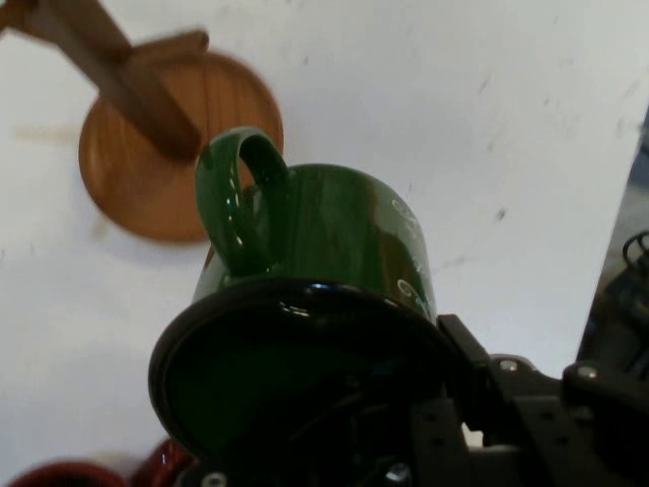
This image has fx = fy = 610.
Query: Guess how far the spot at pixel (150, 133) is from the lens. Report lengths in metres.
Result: 0.410
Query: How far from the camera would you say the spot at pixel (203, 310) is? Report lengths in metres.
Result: 0.137
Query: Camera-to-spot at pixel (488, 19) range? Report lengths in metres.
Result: 0.461
